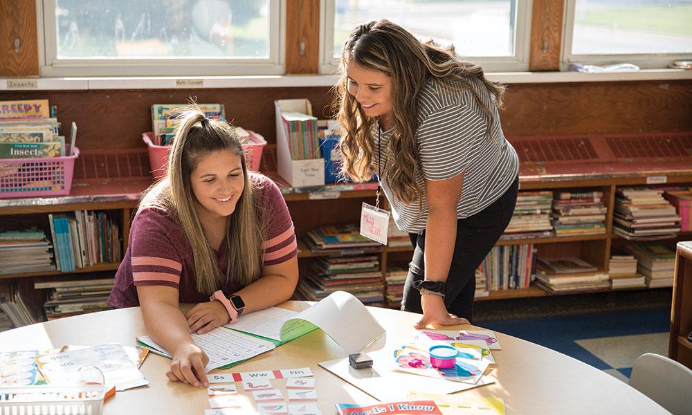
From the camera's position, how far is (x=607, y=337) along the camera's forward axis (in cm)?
382

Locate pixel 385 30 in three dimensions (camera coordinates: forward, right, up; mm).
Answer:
(2080, 101, 458)

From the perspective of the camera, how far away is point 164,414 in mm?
1567

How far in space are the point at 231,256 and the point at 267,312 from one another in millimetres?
186

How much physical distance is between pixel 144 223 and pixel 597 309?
9.33ft

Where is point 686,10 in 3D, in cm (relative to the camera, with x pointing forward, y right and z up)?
(453, 192, 111)

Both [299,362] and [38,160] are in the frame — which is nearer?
[299,362]

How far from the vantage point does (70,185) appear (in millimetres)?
3250

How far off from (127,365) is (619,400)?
106 cm

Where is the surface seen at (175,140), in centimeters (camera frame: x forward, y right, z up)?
(216, -46, 18)

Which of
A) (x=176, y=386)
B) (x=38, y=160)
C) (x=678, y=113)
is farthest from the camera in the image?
(x=678, y=113)

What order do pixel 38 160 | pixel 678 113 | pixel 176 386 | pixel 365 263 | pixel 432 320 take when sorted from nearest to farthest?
pixel 176 386
pixel 432 320
pixel 38 160
pixel 365 263
pixel 678 113

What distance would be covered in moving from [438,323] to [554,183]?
2.04m

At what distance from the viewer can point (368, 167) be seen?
7.68 ft

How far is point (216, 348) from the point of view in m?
1.88

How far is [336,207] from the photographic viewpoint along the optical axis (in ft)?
12.9

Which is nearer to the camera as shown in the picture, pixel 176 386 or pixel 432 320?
pixel 176 386

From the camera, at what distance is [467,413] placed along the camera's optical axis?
1.60 metres

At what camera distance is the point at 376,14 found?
3975mm

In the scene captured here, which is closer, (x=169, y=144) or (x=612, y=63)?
(x=169, y=144)

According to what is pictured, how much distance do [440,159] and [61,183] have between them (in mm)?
1771

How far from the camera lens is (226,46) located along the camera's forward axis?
3.78 meters

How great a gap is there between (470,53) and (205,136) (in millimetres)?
2350
